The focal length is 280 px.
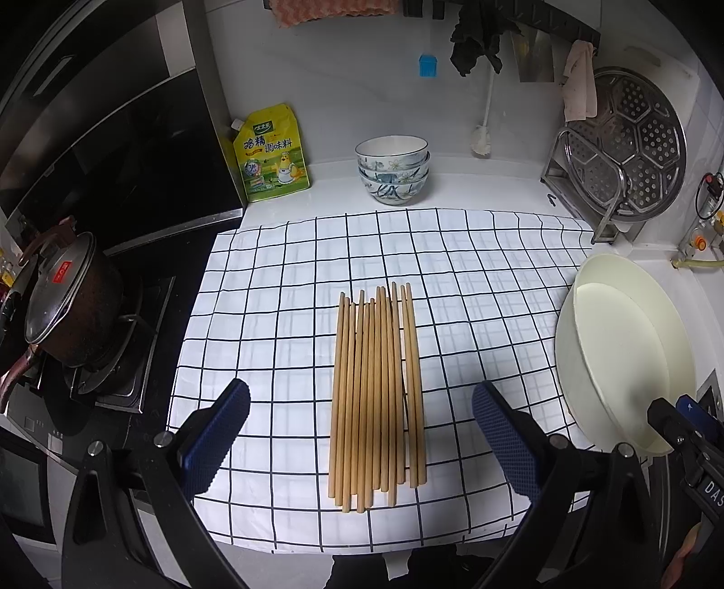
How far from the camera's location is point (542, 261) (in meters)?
0.370

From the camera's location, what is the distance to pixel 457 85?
0.361m

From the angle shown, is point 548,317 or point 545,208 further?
point 545,208

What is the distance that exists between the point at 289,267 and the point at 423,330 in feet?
0.658

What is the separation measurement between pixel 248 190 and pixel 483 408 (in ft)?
1.738

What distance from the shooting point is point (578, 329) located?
0.705 feet

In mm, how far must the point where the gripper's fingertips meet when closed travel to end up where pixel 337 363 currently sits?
169

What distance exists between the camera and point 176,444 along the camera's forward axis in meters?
0.061

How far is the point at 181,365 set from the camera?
285 mm

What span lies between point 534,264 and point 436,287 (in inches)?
6.93

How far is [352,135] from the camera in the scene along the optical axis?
0.448 m

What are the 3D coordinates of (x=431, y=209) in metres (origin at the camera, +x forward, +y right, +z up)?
(0.405, 0.109, 0.147)

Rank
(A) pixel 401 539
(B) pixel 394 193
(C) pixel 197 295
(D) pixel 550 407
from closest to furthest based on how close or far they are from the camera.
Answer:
(A) pixel 401 539, (D) pixel 550 407, (C) pixel 197 295, (B) pixel 394 193

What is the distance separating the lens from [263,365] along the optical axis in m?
0.299

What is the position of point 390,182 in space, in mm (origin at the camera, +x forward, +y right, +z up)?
(391, 45, 184)

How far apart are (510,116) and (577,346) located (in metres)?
0.467

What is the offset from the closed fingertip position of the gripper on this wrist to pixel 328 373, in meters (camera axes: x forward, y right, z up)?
(0.162, -0.035, -0.040)

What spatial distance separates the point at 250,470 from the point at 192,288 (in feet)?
0.934

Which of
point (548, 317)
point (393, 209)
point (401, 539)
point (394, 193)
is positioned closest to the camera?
point (401, 539)

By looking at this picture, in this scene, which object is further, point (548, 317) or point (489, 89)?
point (489, 89)

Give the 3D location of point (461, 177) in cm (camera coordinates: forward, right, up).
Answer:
(50.6, 20.9, 26.1)

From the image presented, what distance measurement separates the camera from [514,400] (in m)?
0.259

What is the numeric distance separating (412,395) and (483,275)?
7.78 inches

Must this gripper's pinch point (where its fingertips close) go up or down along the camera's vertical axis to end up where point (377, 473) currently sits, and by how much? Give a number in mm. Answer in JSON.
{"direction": "down", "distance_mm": 125}

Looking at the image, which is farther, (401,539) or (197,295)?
(197,295)

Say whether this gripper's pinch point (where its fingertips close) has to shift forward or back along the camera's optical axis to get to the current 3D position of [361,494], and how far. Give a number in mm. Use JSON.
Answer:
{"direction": "forward", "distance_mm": 85}

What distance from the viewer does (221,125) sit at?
348mm
